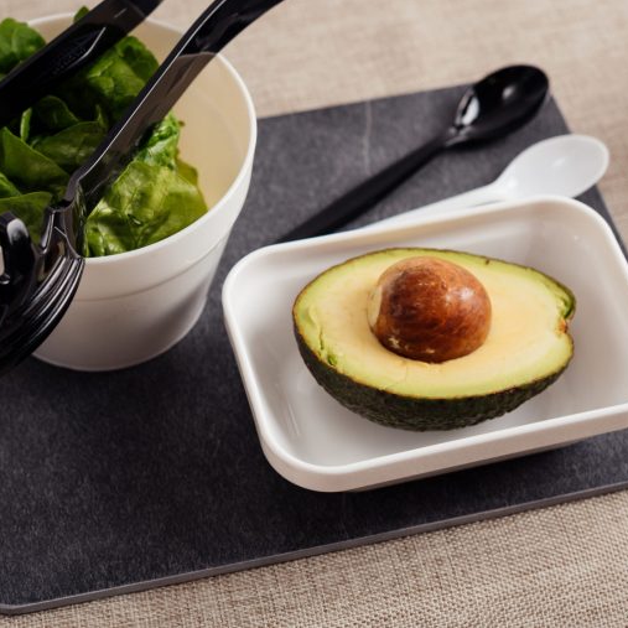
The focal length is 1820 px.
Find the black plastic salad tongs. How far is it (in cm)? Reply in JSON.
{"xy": [32, 79], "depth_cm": 63.1}
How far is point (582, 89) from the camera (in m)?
0.780
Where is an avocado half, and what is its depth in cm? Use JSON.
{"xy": [424, 383], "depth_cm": 60.4}
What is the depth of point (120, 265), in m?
0.611
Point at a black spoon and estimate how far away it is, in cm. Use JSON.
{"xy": [465, 129], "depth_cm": 74.6}
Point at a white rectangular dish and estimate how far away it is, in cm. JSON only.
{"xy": [538, 424], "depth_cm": 60.6}
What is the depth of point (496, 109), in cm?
75.3
